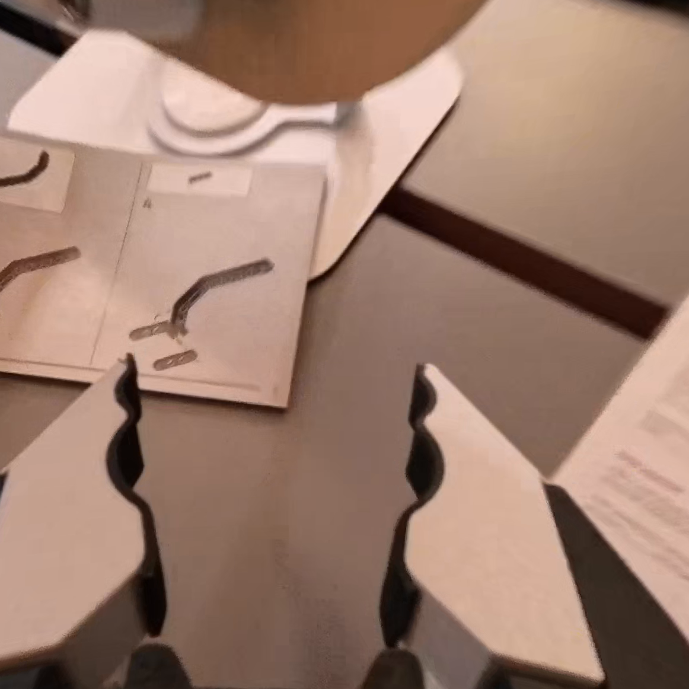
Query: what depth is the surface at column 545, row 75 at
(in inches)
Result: About 11.2 in from the camera.
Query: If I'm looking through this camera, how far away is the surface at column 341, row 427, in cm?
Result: I'd estimate 20.1 cm.
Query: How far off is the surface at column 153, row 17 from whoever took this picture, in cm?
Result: 10.4 cm, roughly.
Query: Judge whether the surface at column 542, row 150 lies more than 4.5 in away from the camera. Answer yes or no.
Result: Yes.
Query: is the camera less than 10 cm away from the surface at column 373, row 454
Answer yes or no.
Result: No.
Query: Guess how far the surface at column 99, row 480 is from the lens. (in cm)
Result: I'd estimate 7.9 cm.
